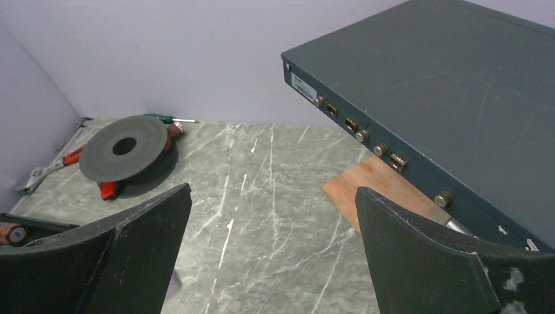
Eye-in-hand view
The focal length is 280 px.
- gripper lateral delta to the large dark-grey metal box at pixel (434, 72): Right 17 centimeters
- the large dark-grey metal box at pixel (434, 72) forward offset from the gripper tips along the approach axis: 18 centimeters
